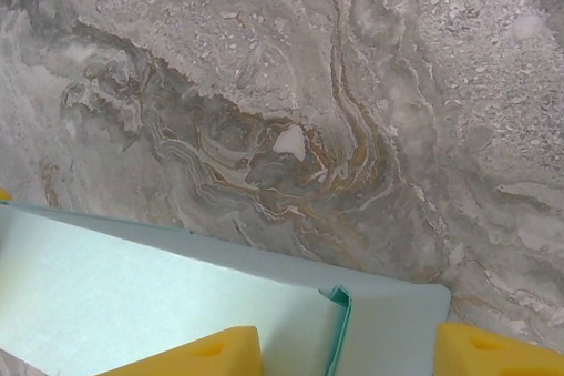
Q1. Is the paper box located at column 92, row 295 within a radius of 0.2 m around the gripper fingertips? Answer yes or no.
A1. yes

